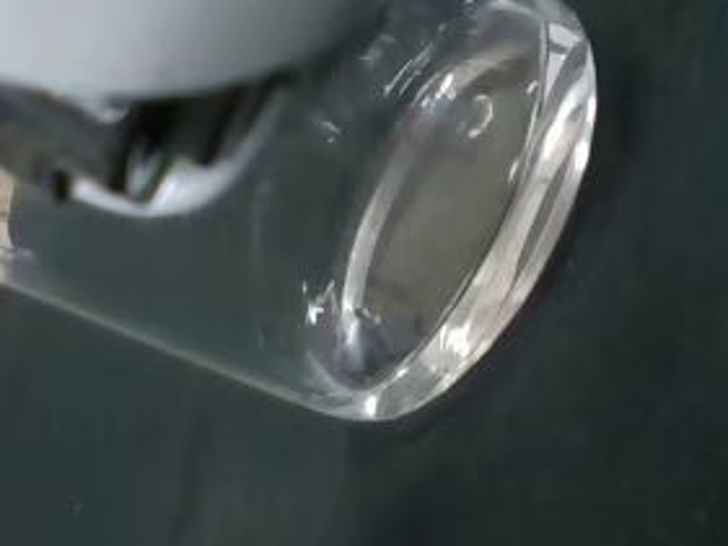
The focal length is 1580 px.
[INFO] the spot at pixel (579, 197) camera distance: 18.6cm
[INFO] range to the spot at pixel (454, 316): 19.5cm
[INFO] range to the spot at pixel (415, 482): 19.3cm
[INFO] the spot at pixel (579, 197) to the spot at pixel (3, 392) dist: 27.8cm
